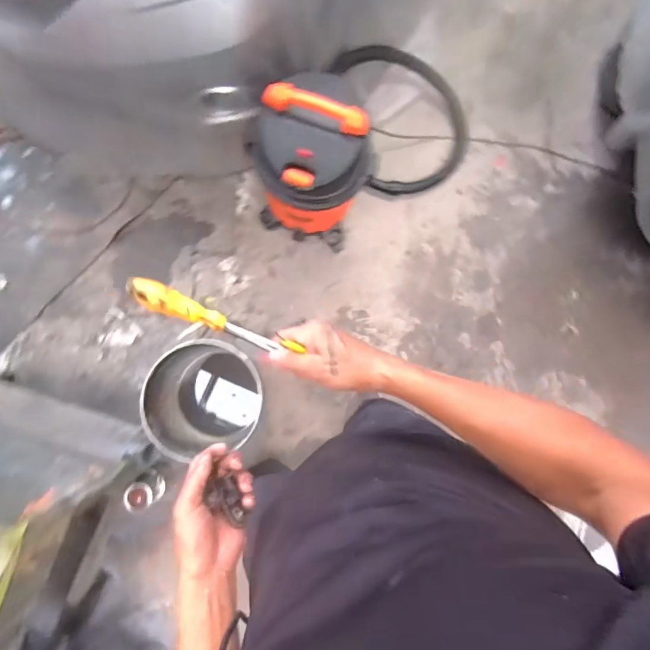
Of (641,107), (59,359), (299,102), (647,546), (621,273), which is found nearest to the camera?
(647,546)

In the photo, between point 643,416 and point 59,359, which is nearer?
point 59,359

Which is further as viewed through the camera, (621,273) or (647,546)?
(621,273)

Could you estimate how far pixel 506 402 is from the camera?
0.373 m

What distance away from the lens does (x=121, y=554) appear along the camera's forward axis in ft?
4.364

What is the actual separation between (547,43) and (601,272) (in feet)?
2.748

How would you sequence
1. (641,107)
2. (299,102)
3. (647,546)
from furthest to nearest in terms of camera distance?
(641,107) → (299,102) → (647,546)

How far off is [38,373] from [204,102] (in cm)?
99.1

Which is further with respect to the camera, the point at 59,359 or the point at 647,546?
the point at 59,359

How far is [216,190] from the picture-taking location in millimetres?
1377

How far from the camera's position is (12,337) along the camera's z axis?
1.320 meters

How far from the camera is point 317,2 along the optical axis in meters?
0.906

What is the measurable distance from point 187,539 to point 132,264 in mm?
1083

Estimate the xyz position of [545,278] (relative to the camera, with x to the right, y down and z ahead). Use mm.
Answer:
(774, -163, 1390)

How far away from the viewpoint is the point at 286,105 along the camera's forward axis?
2.885ft

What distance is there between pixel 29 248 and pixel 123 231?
314mm

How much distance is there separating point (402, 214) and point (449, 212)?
0.176m

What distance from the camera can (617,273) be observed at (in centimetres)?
142.9

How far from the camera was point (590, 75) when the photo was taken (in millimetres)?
1384

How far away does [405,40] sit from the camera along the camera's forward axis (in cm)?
143.3

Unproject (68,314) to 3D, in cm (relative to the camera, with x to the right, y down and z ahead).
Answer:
(-84.2, -3.4, 130.2)

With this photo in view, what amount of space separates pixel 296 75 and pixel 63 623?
1537 millimetres

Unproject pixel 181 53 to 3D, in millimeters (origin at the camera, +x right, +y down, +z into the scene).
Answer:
(-320, -603, 882)
